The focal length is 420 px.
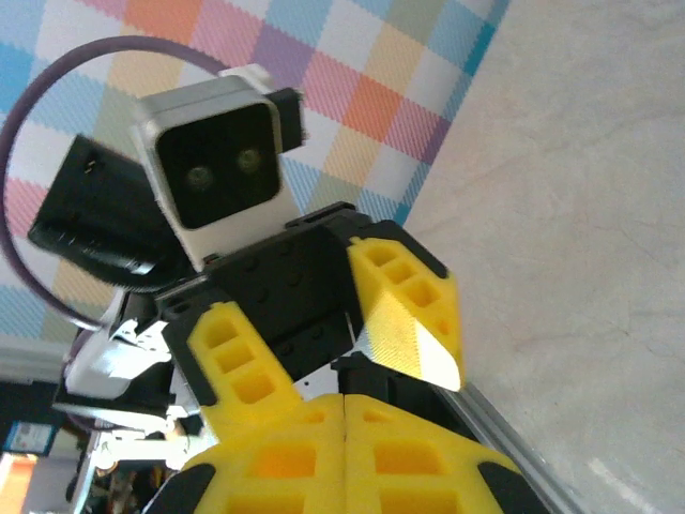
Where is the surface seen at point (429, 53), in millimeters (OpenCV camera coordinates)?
(160, -357, 726)

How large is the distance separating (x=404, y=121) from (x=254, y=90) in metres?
0.66

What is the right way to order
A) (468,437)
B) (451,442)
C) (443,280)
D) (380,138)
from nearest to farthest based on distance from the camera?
(451,442)
(443,280)
(468,437)
(380,138)

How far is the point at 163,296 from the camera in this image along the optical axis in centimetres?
16.9

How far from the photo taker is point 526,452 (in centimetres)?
43.6

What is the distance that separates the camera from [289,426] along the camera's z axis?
7.5 centimetres

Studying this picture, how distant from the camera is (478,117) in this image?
657 millimetres

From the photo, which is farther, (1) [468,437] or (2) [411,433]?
(1) [468,437]

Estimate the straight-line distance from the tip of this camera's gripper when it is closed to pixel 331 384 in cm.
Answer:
42.5

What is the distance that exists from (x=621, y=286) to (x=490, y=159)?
27.5 centimetres

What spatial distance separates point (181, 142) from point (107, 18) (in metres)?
0.59

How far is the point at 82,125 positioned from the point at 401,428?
0.69 metres

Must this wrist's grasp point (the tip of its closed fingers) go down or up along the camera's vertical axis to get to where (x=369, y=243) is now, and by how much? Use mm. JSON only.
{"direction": "up", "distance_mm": 41}

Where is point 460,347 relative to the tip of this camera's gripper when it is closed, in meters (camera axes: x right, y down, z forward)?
(0.038, -0.006, 0.043)

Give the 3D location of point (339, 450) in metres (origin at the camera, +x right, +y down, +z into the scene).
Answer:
(0.000, 0.031, 0.067)

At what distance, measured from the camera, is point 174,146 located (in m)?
0.13

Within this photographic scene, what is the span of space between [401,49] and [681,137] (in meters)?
0.46

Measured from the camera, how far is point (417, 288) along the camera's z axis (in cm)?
15.3

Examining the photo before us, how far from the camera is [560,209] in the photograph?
18.90 inches

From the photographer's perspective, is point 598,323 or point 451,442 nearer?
point 451,442

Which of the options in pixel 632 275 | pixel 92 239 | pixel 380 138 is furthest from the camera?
pixel 380 138

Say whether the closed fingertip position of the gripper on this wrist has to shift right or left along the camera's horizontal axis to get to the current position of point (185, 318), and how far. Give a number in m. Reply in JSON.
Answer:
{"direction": "left", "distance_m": 0.054}

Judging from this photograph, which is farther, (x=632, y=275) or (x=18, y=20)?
(x=18, y=20)

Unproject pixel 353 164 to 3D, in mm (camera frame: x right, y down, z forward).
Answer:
(29, -169, 758)

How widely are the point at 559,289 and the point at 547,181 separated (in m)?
0.14

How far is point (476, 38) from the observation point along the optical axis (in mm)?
743

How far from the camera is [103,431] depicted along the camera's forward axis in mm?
461
